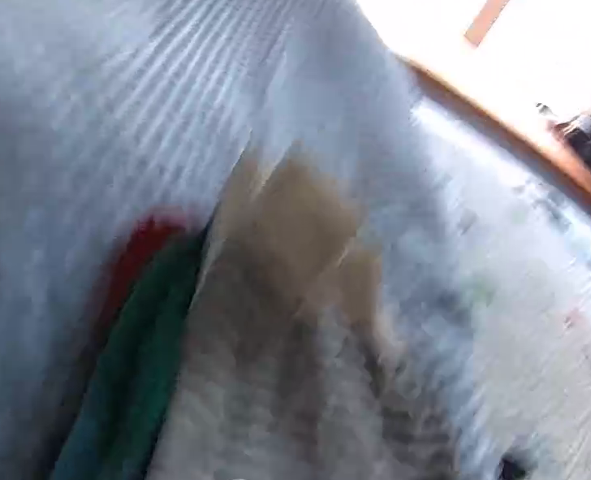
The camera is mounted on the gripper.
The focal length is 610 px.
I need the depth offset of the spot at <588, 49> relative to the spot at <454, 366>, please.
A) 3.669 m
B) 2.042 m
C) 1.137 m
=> B
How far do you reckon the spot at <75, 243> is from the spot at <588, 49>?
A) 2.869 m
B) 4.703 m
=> A
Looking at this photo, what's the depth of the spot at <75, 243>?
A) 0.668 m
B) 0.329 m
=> B
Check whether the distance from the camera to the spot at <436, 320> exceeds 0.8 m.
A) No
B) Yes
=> A
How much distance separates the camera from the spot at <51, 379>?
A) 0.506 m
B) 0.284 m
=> B
